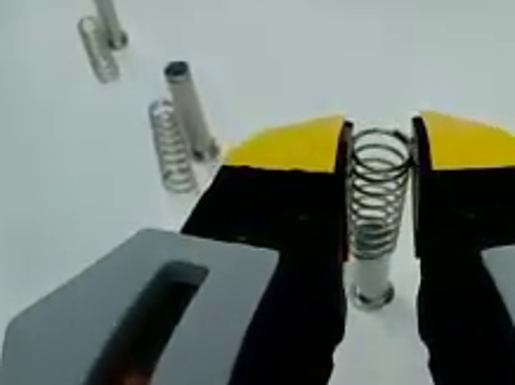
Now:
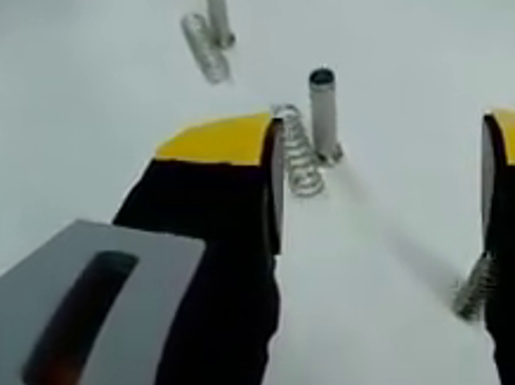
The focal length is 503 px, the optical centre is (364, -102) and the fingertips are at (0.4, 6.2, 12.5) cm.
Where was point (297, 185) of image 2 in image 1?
[170, 181]
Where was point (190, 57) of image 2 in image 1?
[85, 58]
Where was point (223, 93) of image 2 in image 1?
[111, 91]
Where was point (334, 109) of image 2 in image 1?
[198, 103]
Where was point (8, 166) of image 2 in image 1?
out of view
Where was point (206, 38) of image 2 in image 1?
[99, 39]
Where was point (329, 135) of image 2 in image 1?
[200, 131]
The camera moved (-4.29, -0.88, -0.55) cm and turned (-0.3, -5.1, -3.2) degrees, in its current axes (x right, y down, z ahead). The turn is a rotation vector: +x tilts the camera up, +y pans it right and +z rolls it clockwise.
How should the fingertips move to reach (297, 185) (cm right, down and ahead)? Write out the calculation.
In image 1: (170, 181)
Lens distortion: too large to triangulate
Depth ≈ 20.9 cm
Right of the camera ≈ -3.2 cm
Down from the camera ≈ 13.7 cm
Offset = (right, down, depth) - fingertips = (-3.2, 13.7, 20.9) - (0.4, 6.2, 12.5) = (-3.6, 7.5, 8.4) cm
If I closed now, would that point be between the fingertips? no
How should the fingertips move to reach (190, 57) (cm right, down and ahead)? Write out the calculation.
In image 1: (85, 58)
Lens distortion: too large to triangulate
Depth ≈ 29.1 cm
Right of the camera ≈ -11.0 cm
Down from the camera ≈ 10.0 cm
Offset = (right, down, depth) - fingertips = (-11.0, 10.0, 29.1) - (0.4, 6.2, 12.5) = (-11.4, 3.8, 16.6) cm
If I closed now, would that point be between the fingertips? no
